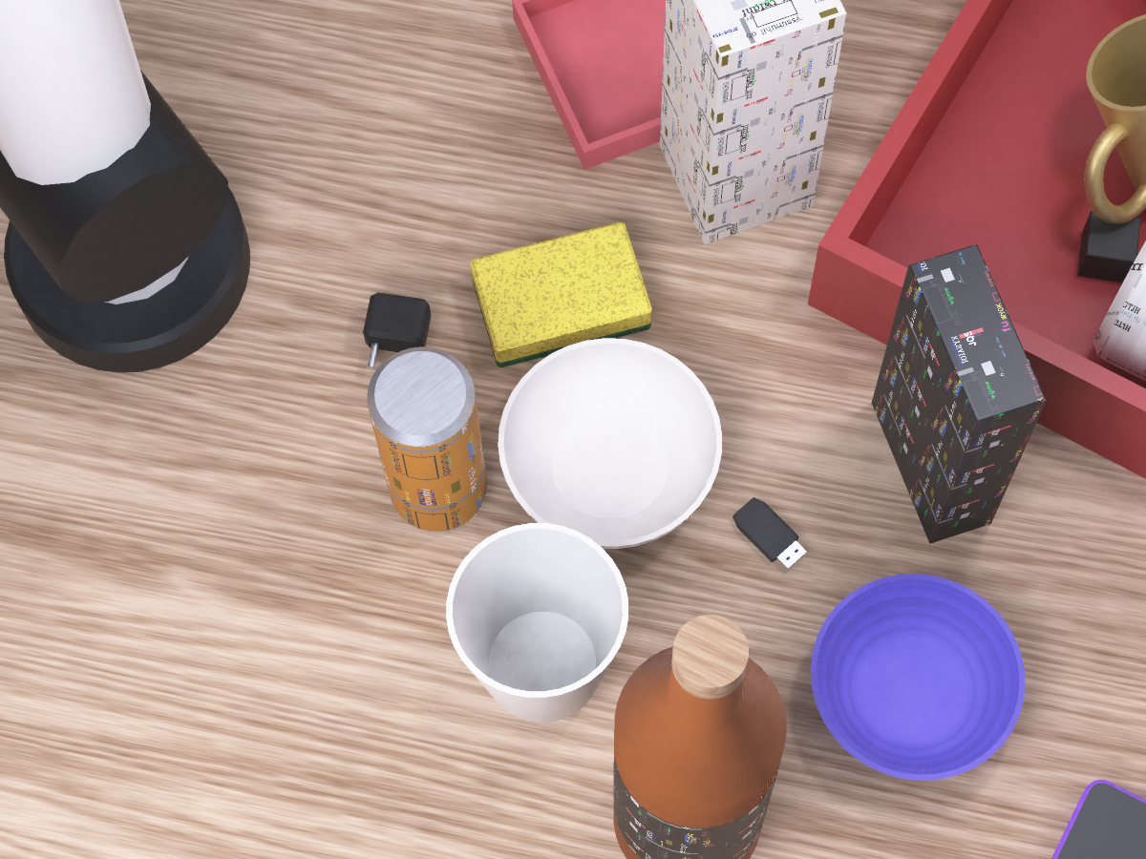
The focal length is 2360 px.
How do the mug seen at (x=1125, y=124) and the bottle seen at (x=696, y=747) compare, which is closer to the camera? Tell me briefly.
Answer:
That's the bottle.
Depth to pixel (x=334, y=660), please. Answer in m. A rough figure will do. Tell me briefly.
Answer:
1.2 m, roughly.
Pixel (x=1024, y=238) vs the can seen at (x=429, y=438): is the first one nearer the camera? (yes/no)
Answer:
No
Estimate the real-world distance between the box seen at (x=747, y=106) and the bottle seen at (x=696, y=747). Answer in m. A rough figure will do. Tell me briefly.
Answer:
I'd say 0.4 m.
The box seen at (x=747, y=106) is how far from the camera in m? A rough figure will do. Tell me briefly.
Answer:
About 1.2 m from the camera.
